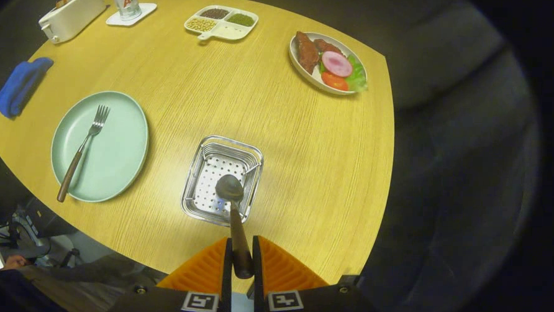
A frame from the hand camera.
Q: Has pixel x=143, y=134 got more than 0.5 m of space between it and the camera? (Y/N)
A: N
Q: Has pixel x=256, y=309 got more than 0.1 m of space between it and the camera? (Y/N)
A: N
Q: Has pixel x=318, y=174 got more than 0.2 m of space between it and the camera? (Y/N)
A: Y
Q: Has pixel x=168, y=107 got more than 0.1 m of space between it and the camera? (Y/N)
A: Y
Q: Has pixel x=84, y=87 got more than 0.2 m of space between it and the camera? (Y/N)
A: Y
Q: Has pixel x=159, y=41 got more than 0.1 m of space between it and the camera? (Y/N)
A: Y
